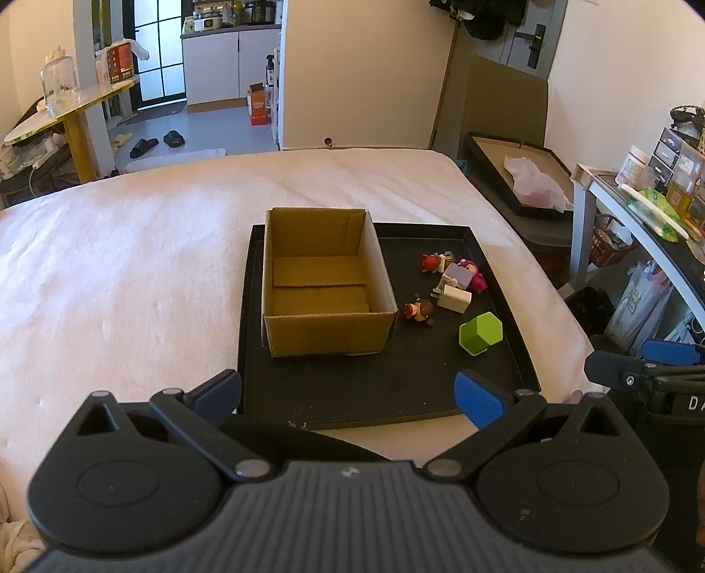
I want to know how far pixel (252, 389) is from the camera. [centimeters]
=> About 39.9 centimeters.
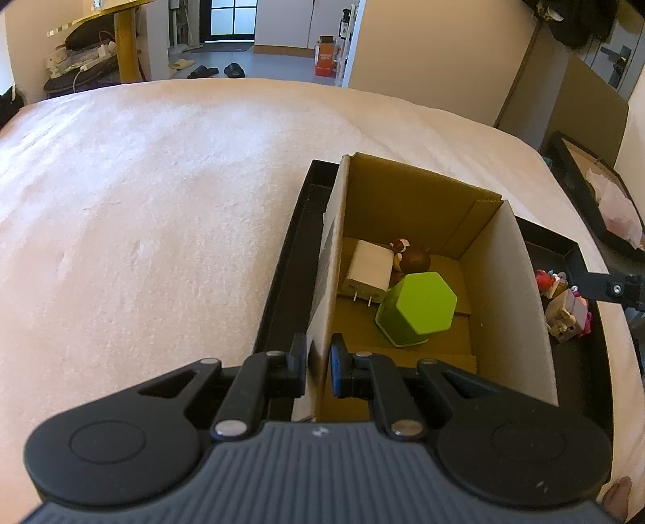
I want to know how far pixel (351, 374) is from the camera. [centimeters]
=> About 9.6 centimeters.
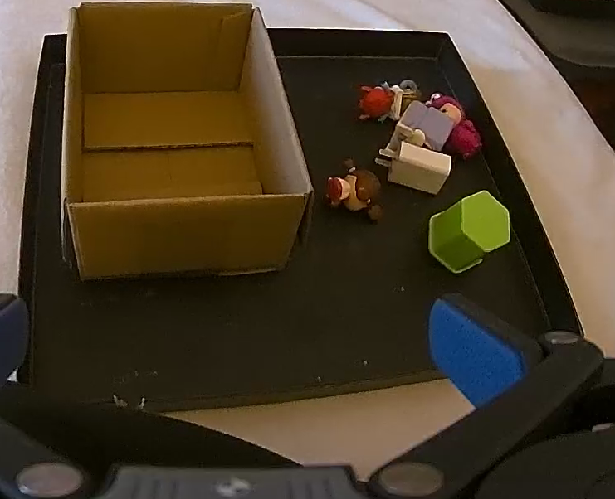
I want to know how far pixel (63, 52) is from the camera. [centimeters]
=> About 53.9 centimeters.
